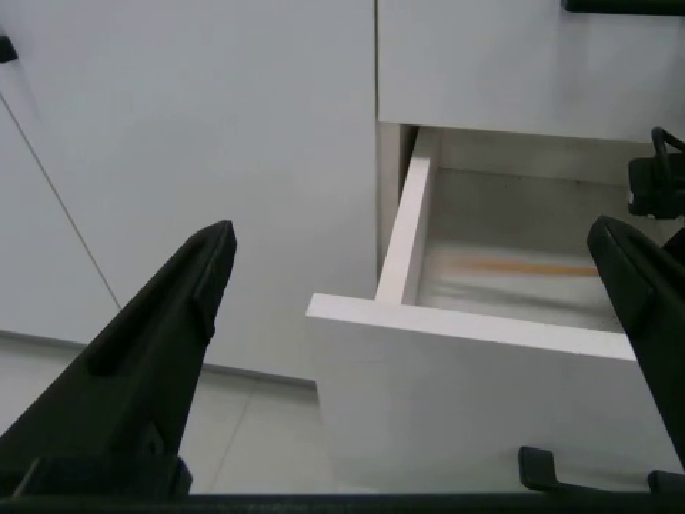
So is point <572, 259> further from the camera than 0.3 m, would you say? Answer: yes
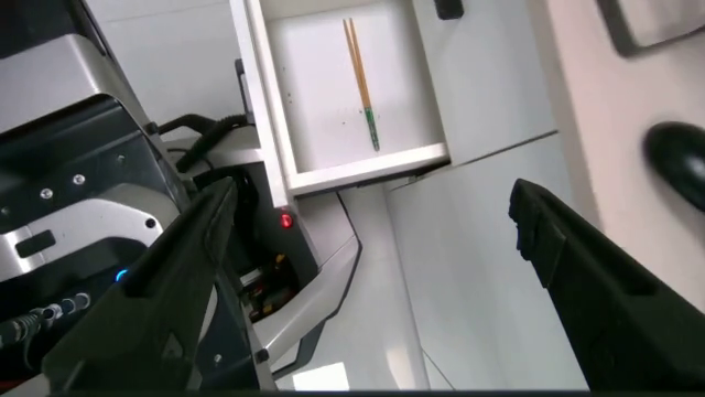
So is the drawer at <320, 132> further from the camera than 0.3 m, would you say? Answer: yes
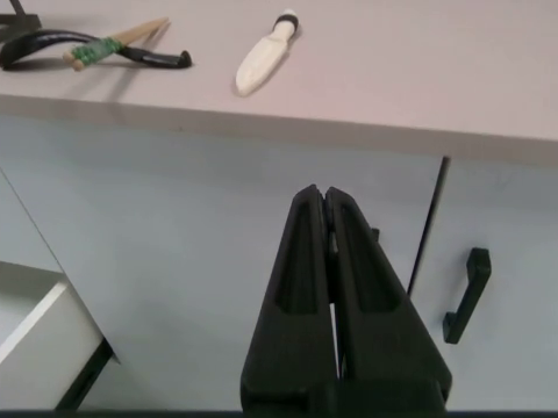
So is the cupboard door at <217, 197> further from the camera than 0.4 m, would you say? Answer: no
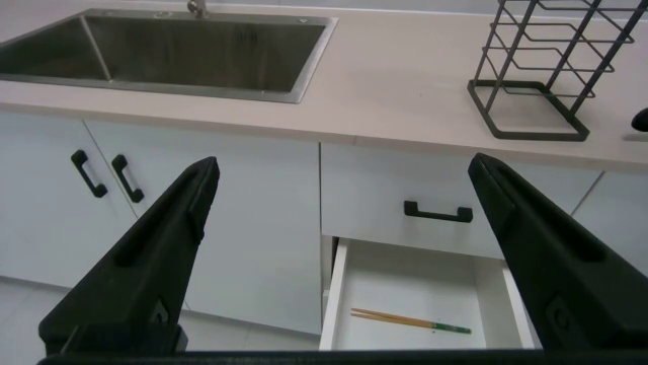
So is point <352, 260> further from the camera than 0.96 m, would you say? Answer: no
